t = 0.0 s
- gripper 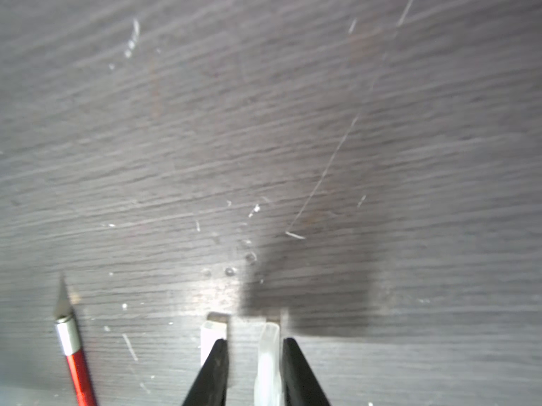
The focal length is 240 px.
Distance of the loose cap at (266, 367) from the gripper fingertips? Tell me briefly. 0.9 inches away.
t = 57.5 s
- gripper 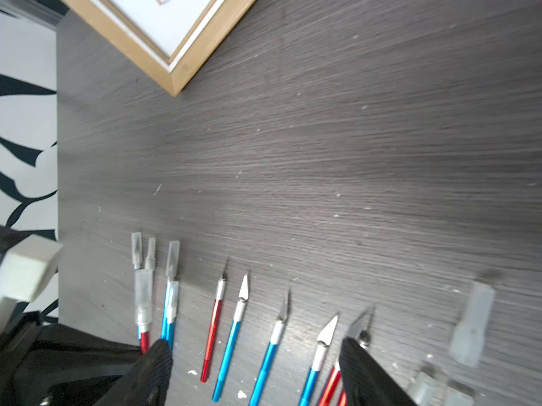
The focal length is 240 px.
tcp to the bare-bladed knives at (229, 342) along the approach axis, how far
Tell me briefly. Roughly 3.8 inches.
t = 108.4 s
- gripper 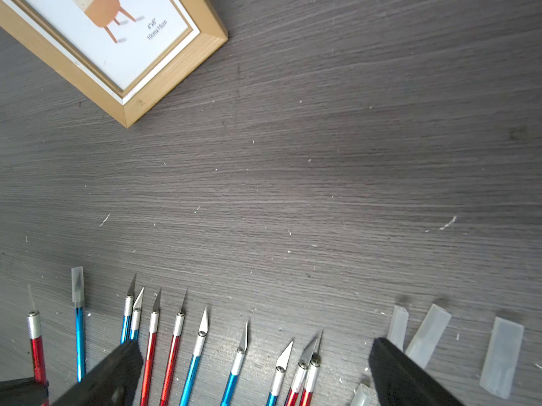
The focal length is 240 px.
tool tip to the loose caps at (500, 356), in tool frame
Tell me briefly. Move 5.6 inches right, 1.8 inches down and 1.2 inches forward.
